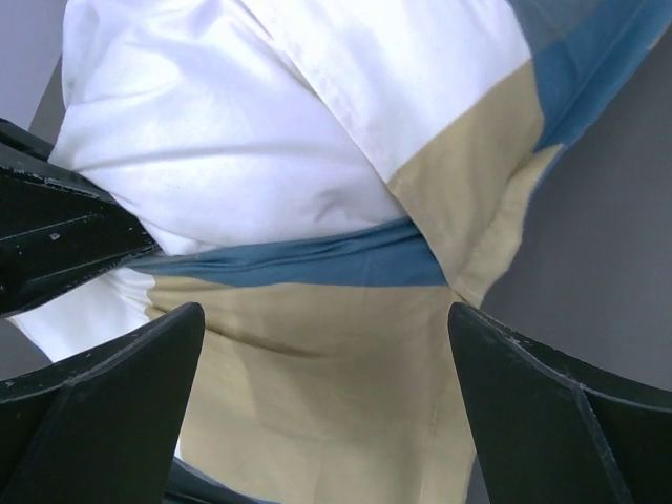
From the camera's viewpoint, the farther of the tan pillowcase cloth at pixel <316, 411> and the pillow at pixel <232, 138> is the tan pillowcase cloth.
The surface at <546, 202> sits 35.5 centimeters from the camera.
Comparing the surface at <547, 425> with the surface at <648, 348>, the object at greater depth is the surface at <648, 348>.
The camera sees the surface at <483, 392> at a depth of 11.6 centimeters.
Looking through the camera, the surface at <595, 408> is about 6.8 centimeters away.
